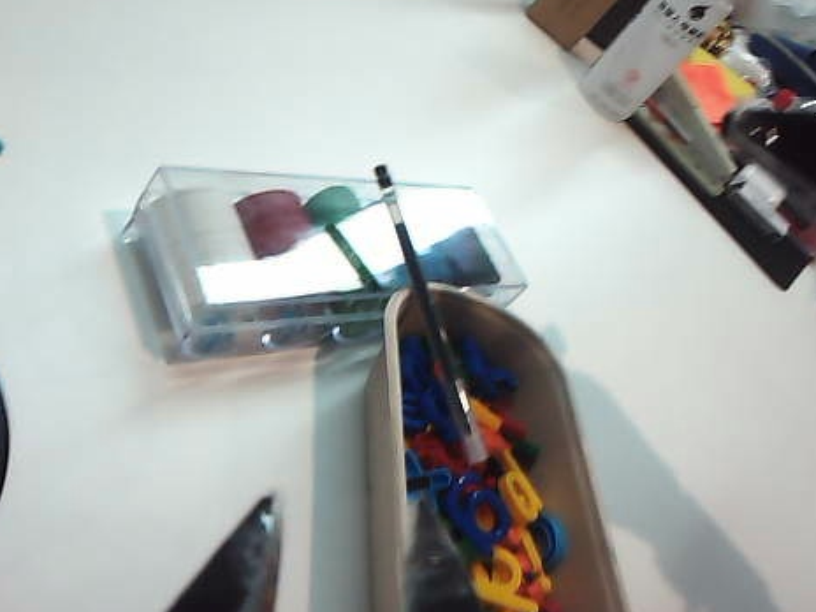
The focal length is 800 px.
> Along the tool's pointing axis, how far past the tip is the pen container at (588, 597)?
6.1 inches.
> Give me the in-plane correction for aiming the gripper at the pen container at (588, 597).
Right: 3.1 inches / down: 9.1 inches.
